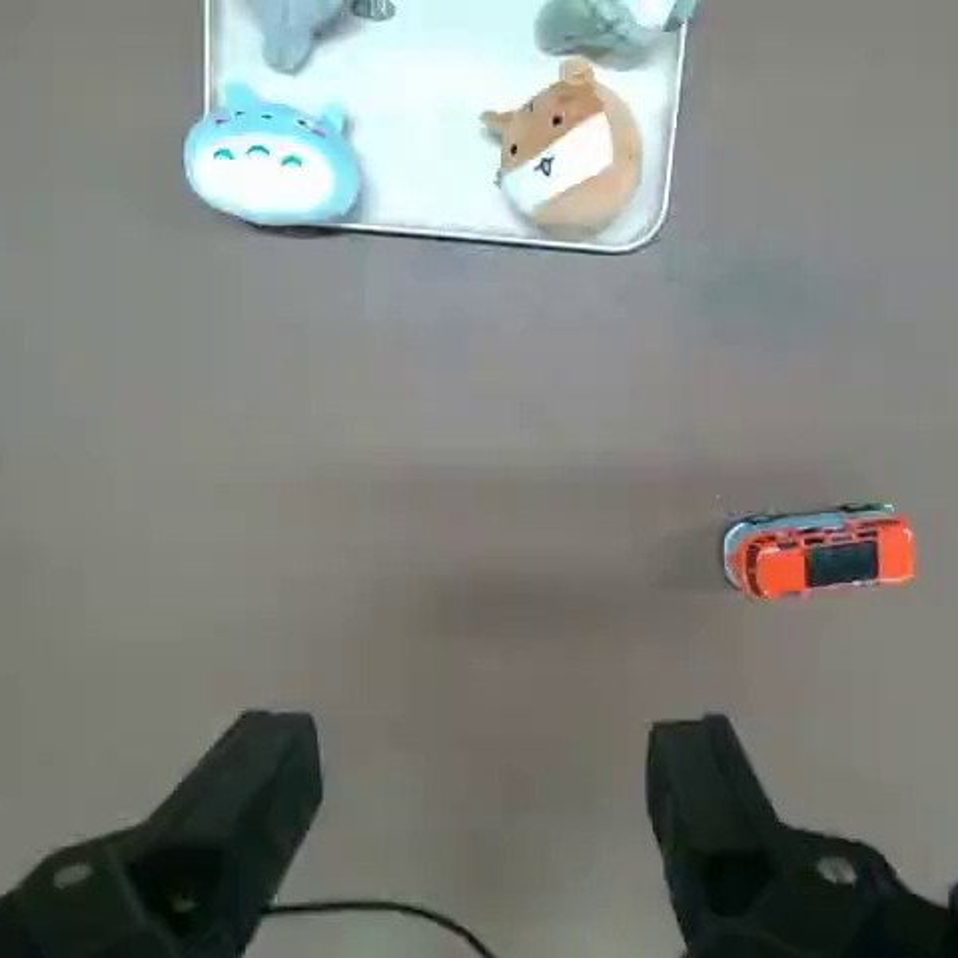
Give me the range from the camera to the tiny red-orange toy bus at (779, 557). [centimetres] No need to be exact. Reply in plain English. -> From where the picture was taken, the tiny red-orange toy bus at (779, 557) is about 52 centimetres away.
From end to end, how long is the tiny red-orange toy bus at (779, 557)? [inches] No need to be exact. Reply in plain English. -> The overall length of the tiny red-orange toy bus at (779, 557) works out to 5 inches.
